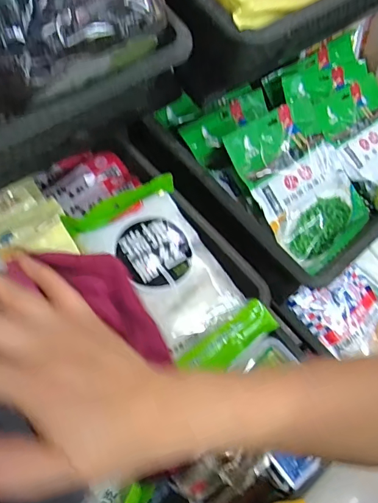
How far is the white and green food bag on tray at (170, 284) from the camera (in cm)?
54.2
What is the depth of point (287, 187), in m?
0.64
